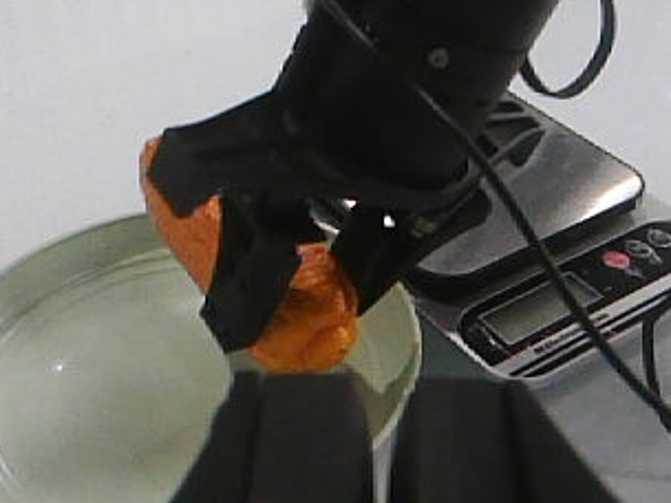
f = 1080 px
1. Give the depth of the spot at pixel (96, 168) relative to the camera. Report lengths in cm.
61.7 cm
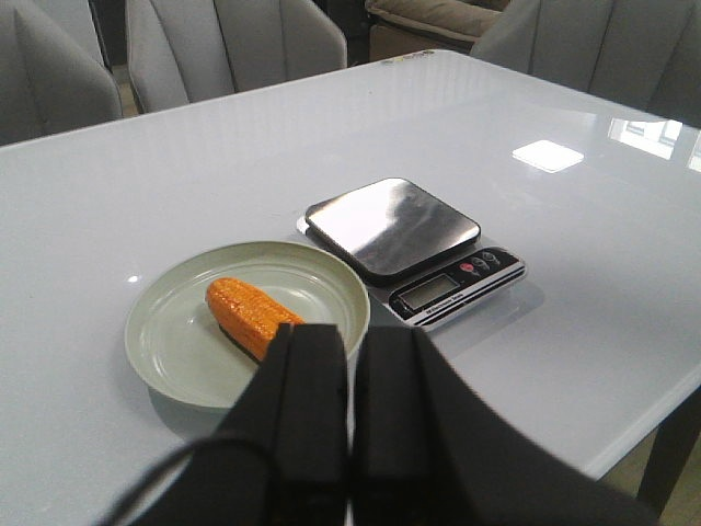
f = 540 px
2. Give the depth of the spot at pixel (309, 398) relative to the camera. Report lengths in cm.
8.8 cm
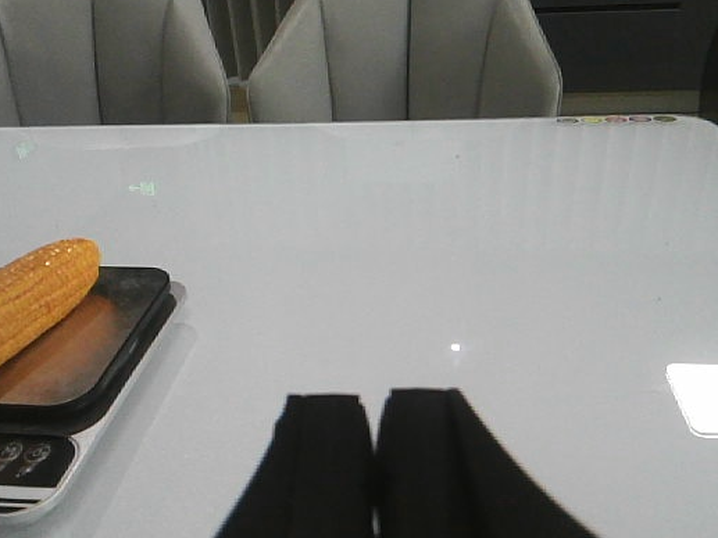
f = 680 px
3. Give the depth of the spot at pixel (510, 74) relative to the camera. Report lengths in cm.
101.9 cm
